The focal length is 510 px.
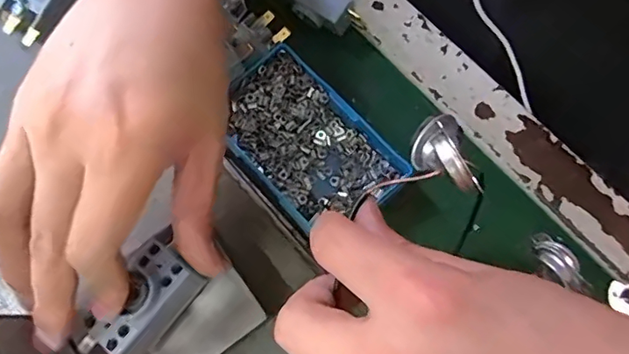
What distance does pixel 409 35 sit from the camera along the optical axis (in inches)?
13.29

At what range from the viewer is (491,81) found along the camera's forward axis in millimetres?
328

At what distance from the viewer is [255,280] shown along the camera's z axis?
10.21 inches

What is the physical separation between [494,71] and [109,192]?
0.258 metres

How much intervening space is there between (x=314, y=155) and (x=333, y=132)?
18 millimetres

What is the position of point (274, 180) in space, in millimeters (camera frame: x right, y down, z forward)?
(-24, 2, 305)

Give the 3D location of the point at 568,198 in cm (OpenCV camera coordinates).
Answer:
(15.2, 1.3, 30.5)

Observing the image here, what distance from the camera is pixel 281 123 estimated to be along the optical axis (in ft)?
1.036

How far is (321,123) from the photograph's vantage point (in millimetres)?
314

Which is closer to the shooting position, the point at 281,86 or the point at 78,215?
the point at 78,215

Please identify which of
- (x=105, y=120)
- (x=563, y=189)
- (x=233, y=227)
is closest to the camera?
(x=105, y=120)

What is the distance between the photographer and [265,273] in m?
0.262

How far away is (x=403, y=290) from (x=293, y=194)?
16.3 centimetres

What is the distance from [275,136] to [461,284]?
193 millimetres

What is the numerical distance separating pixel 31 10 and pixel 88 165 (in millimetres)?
167

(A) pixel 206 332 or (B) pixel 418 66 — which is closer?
(A) pixel 206 332

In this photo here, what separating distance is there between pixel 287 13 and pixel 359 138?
0.098 meters

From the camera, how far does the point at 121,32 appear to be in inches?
7.51

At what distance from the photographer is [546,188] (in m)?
0.306

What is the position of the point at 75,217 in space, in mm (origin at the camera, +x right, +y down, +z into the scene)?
(-84, 14, 180)

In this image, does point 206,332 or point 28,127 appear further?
point 206,332

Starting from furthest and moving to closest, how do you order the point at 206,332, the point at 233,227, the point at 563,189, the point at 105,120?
the point at 563,189
the point at 233,227
the point at 206,332
the point at 105,120

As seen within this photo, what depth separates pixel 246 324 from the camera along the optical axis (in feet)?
0.790
